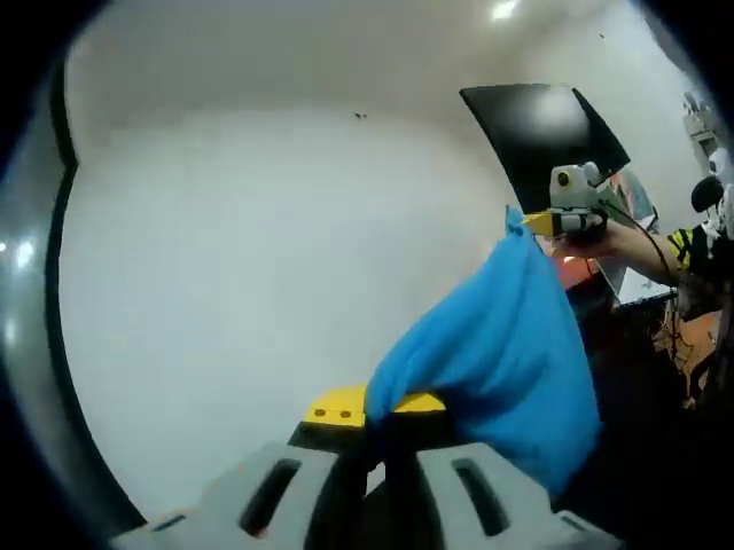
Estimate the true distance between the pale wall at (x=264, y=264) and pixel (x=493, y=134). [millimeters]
Approximately 699 millimeters.
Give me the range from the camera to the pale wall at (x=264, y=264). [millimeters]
681 millimeters, roughly.
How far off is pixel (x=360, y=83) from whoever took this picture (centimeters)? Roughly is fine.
The camera is 120 centimeters from pixel (x=360, y=83).
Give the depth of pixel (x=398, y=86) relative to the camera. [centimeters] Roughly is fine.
I'd estimate 135 centimeters.
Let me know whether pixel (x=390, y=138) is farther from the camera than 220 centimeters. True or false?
False
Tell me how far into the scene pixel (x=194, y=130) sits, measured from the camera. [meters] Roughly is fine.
Pixel (x=194, y=130) sits about 0.73 meters away.
